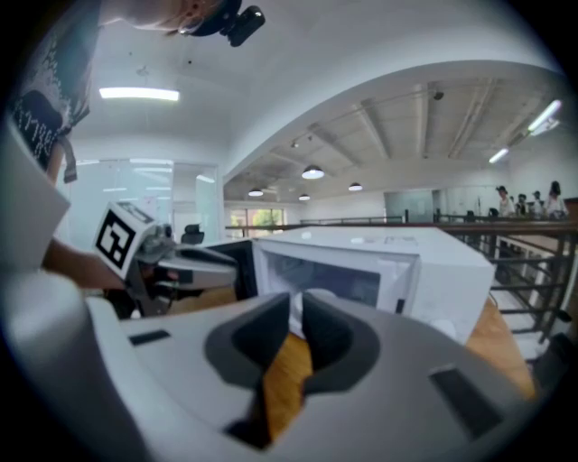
In terms of distance to the camera, between the microwave at column 380, row 263 and the point at column 176, row 273 the larger belongs to the microwave at column 380, row 263.
The point at column 353, row 148 appears at a camera distance of 379 cm.
The z-distance from the camera to the point at column 342, row 148 is 385 cm.
The microwave at column 380, row 263 lies at a distance from the point at column 222, row 161 of about 347 cm.
The distance between the lens and the point at column 314, row 174 is 306 cm.
